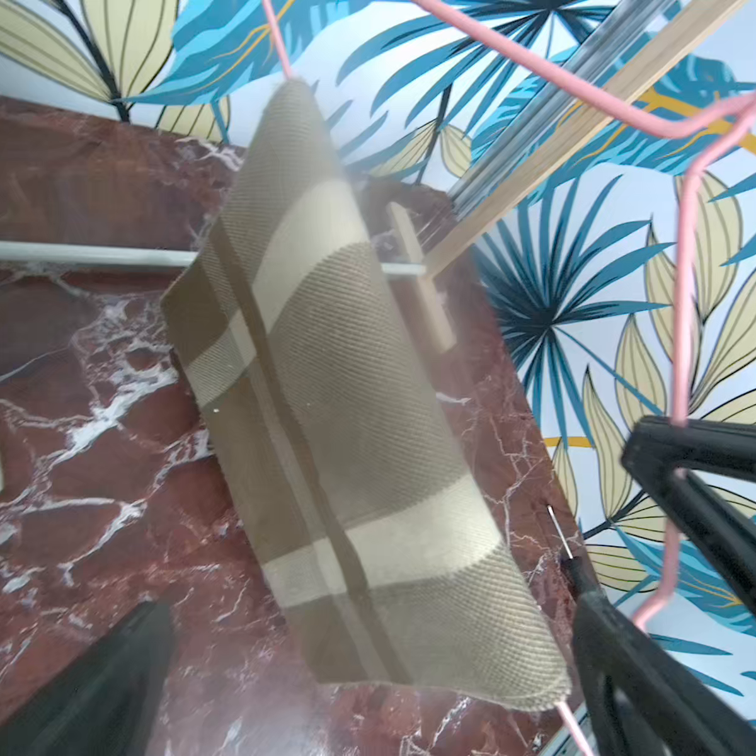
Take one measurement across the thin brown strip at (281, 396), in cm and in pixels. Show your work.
True span ≈ 27.0 cm
Opposite edges: (213, 228), (398, 682)
Span in pixels = sqrt((398 - 213)^2 + (682 - 228)^2) = 490 px
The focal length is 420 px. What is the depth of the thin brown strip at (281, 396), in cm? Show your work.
Distance from the camera = focal length * true span / span in pixels = 420 * 27.0 / 490 = 23.1 cm
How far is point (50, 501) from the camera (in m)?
0.30
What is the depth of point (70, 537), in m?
0.30
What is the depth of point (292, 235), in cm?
21.0
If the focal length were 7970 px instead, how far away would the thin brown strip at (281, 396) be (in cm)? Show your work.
Distance from the camera = focal length * true span / span in pixels = 7970 * 27.0 / 490 = 439.2 cm
